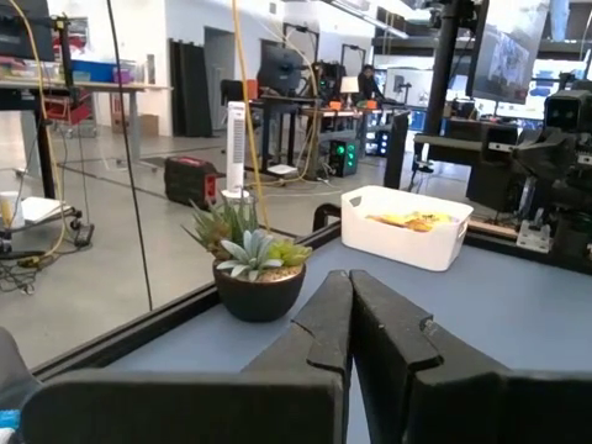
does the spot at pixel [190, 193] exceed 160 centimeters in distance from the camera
Yes.

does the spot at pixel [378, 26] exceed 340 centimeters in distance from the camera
Yes.

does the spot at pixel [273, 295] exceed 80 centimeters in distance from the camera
No.

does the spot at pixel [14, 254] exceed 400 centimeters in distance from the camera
No.

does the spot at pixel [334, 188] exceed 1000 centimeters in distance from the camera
No.

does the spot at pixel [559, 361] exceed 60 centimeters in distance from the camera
No.

